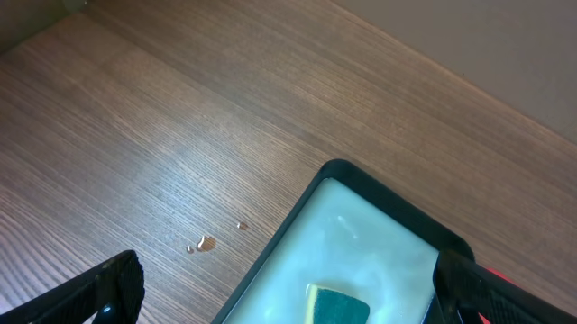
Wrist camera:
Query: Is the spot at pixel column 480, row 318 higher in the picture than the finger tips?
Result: No.
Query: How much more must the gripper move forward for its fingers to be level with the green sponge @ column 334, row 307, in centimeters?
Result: The green sponge @ column 334, row 307: 11.2 cm.
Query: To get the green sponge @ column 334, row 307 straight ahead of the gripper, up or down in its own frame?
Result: It's down in the gripper's frame.
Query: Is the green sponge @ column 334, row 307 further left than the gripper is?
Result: no
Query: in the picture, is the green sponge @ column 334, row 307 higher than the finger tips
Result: No.
